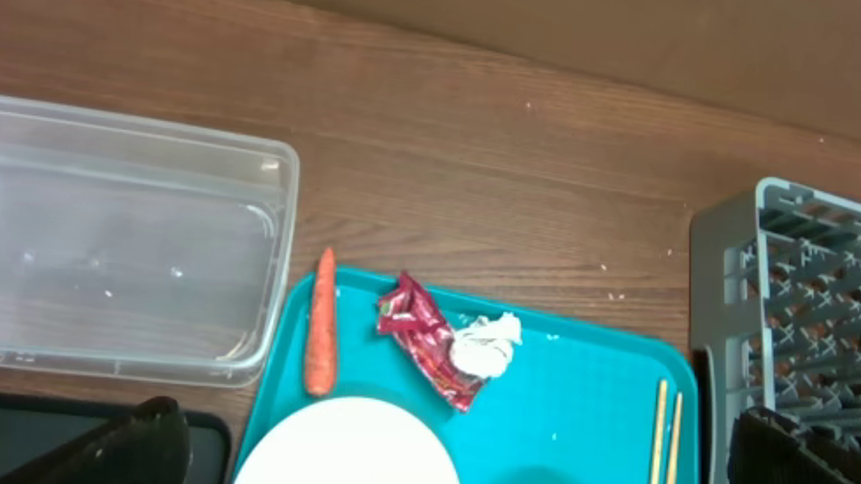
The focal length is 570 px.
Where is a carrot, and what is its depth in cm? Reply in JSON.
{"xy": [321, 355], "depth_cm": 48.3}
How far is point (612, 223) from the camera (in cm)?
64.1
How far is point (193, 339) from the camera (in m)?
0.49
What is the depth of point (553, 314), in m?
0.57
